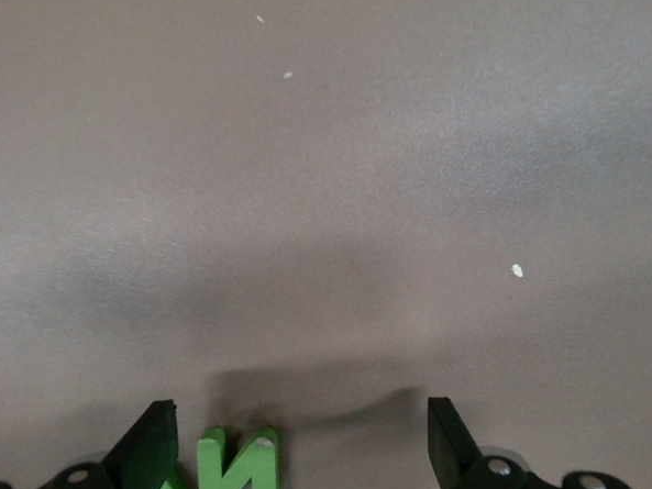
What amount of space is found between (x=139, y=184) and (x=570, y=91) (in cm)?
15.9

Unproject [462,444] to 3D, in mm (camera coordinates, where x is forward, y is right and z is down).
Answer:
(114, 37, 55)

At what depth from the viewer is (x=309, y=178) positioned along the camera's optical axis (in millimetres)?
155

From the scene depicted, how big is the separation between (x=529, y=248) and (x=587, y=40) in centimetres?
7.6

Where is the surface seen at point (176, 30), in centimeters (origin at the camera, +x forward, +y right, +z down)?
(15.5, -5.4, -7.8)

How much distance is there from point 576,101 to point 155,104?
152 mm

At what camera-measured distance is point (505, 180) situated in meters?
0.152

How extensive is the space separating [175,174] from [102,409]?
0.315 ft

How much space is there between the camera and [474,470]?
101mm

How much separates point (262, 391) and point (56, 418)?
83 mm

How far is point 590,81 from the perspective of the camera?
14.9cm

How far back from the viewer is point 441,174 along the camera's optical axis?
0.503 feet

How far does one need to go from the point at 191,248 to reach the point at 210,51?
72mm

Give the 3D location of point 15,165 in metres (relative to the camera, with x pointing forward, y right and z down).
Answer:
(0.161, -0.117, -0.030)

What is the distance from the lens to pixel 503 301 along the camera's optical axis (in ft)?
0.509

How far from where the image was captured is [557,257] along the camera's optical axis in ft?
0.503

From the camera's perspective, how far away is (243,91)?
0.507 feet

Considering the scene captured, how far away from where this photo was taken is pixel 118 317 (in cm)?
16.2
